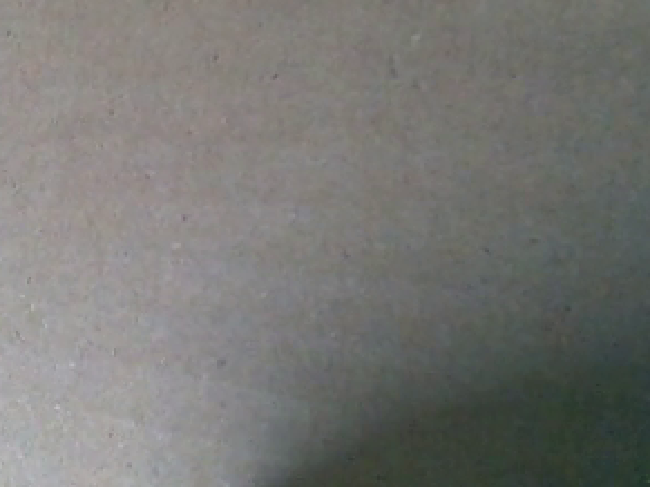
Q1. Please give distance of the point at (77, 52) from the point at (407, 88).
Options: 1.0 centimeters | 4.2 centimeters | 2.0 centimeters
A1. 4.2 centimeters

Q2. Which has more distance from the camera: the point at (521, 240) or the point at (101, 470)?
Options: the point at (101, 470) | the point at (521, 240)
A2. the point at (101, 470)

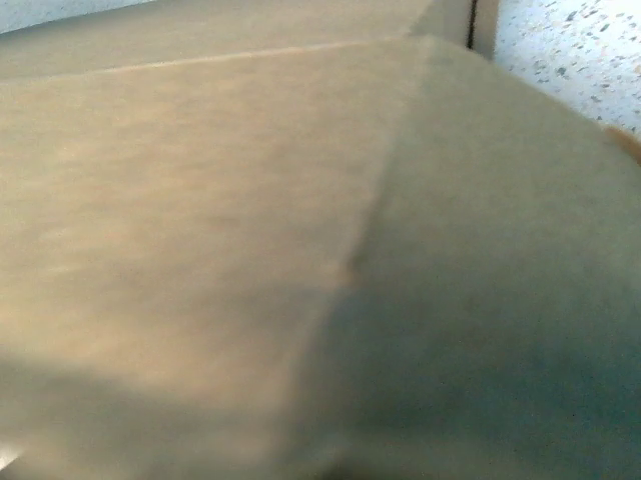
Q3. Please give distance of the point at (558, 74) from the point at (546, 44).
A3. 1.9 centimeters.

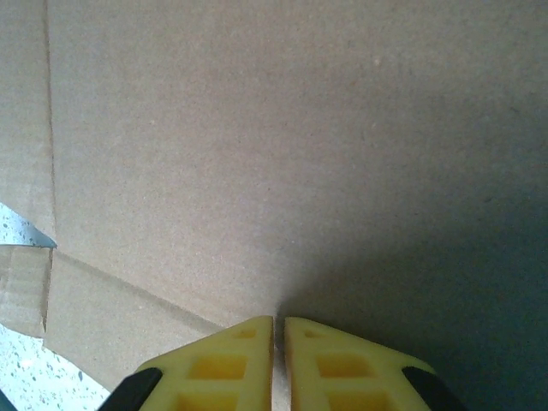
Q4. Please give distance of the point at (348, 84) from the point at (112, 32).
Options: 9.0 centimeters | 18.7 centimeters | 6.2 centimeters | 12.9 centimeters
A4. 9.0 centimeters

